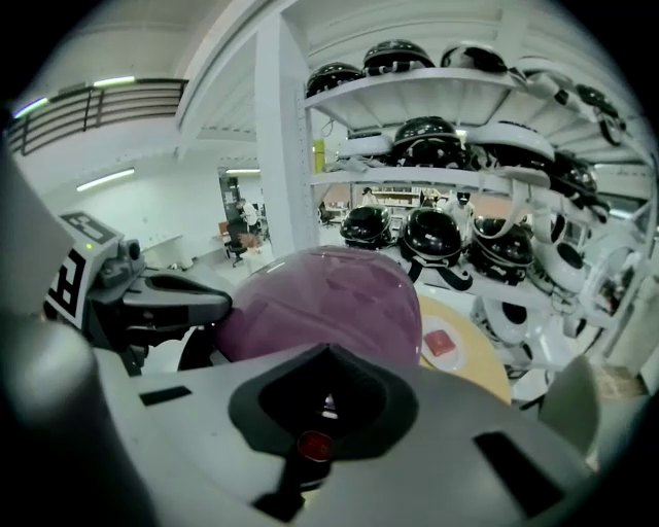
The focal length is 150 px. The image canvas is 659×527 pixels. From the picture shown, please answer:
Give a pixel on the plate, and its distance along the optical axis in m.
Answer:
(446, 361), 0.266 m

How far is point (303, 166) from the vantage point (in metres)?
0.726

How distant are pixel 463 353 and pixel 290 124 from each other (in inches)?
43.24

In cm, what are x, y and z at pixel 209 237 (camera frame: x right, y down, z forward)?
(-290.2, -67.9, 317.2)

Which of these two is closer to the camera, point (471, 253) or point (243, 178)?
point (471, 253)

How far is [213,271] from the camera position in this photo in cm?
261.9

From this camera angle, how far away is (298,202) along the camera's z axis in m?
0.786

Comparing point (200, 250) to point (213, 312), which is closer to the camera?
point (213, 312)

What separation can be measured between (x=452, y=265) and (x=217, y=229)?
4399 mm

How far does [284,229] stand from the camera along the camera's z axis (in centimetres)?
83.4

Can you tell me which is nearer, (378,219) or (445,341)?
(445,341)

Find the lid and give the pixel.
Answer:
[331, 303]

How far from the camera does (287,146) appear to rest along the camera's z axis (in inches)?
25.23

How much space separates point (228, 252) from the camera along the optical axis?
3.441m

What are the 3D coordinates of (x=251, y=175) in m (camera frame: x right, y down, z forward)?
(-2.692, -3.087, 4.582)

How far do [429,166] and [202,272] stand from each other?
11.792ft

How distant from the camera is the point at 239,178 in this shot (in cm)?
431.3

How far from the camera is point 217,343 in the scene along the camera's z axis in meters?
0.124

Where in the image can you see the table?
(478, 359)

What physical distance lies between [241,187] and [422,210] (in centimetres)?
554.9
